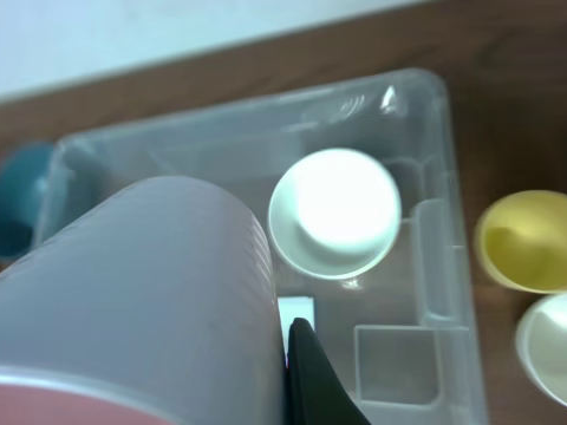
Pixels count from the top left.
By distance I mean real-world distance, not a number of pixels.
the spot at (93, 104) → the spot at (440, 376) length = 601 mm
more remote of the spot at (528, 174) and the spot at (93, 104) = The spot at (93, 104)
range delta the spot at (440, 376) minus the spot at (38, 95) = -315 mm
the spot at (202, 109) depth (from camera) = 518 mm
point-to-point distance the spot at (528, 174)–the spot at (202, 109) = 389 mm
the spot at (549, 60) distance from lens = 382 mm
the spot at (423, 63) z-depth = 427 mm
